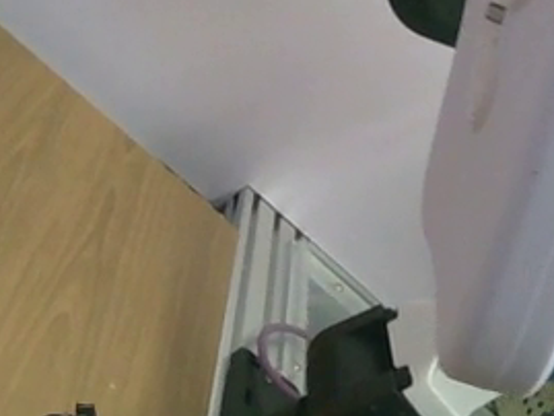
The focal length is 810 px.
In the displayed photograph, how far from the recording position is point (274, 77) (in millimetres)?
715

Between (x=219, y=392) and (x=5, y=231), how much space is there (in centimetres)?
18.7

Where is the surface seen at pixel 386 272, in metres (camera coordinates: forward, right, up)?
(0.841, 0.114, -0.067)

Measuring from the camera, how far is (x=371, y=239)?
81.7cm

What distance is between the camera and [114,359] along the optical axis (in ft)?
1.714

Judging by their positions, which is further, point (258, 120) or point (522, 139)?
point (258, 120)

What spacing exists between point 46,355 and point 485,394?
10.02 inches

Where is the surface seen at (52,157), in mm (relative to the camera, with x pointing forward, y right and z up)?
(589, -162, 37)

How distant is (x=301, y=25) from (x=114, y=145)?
7.37 inches

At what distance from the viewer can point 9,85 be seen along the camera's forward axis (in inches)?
23.60

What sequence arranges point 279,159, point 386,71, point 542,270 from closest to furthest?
point 542,270 < point 386,71 < point 279,159

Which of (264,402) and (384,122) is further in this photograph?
(384,122)

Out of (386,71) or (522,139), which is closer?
(522,139)

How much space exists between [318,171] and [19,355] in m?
0.377

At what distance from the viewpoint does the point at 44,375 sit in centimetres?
47.3

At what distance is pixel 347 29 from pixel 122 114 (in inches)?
8.63

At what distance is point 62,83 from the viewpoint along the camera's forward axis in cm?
65.4

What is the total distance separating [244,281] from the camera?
0.691 m

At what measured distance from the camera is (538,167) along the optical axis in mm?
84

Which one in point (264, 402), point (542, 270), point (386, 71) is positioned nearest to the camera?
point (542, 270)

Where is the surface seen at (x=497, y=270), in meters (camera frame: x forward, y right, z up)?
(0.090, 0.025, -0.007)

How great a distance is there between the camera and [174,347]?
0.573 metres

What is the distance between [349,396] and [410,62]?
33.9cm
